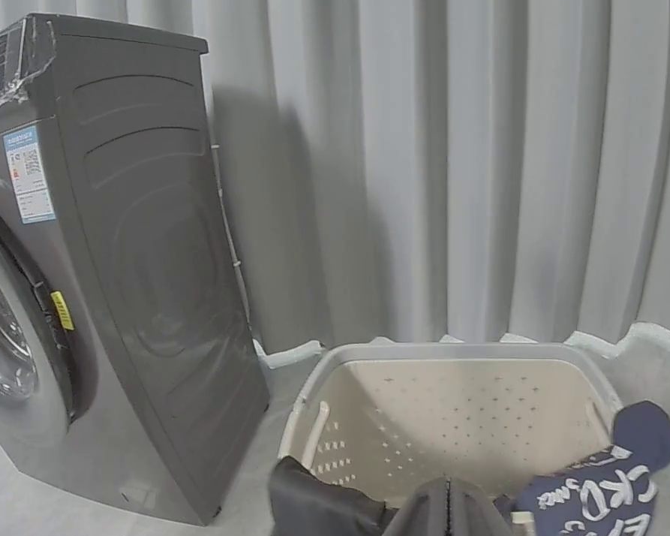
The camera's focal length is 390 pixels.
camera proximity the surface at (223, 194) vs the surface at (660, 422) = The surface at (660, 422).
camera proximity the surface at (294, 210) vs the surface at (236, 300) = The surface at (236, 300).
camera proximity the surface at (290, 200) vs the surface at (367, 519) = The surface at (367, 519).
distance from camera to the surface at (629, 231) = 806 millimeters.
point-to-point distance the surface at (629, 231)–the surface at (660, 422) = 703 millimeters.
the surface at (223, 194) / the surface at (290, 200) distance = 168 millimeters.
